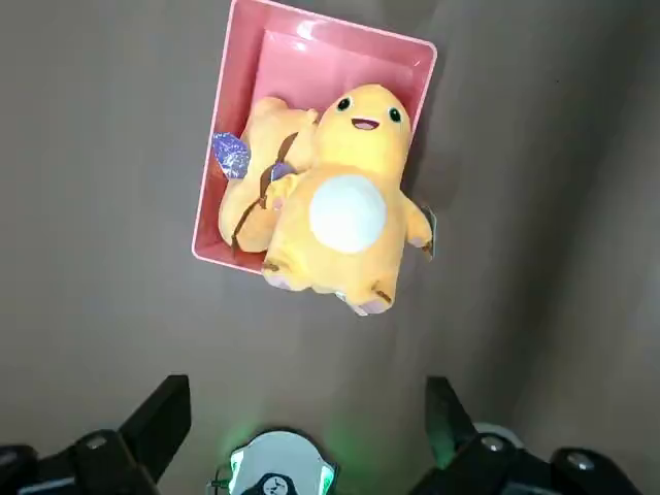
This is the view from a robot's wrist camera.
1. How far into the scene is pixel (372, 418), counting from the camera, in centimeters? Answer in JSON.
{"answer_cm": 69.3}
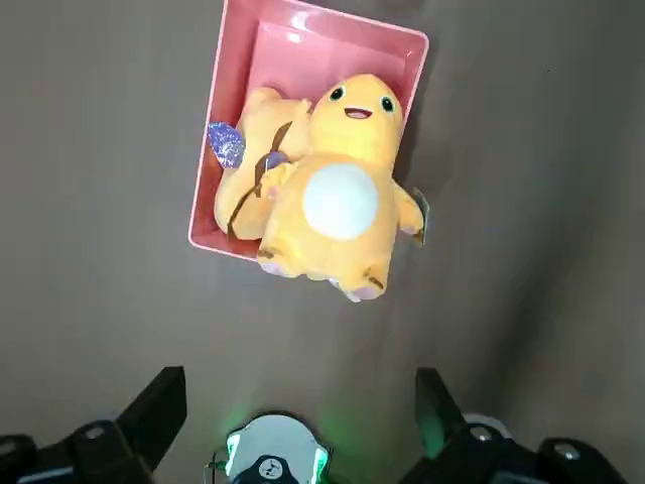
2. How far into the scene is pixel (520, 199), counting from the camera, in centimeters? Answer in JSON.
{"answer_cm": 58.8}
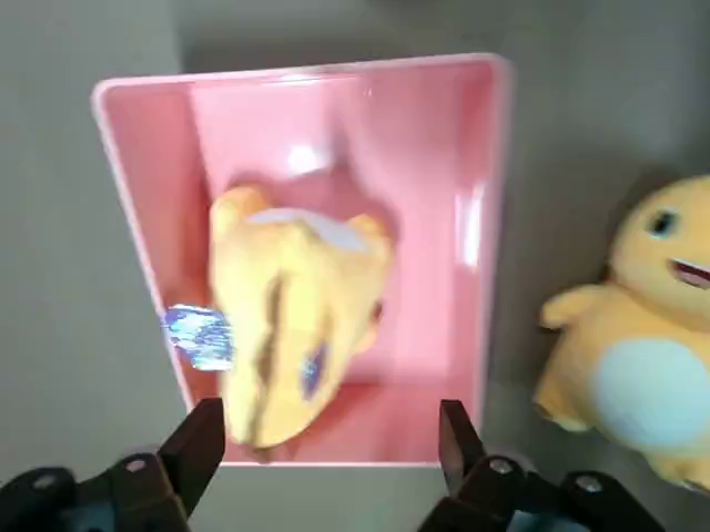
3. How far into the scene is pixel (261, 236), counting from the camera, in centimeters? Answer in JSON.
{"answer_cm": 31.0}
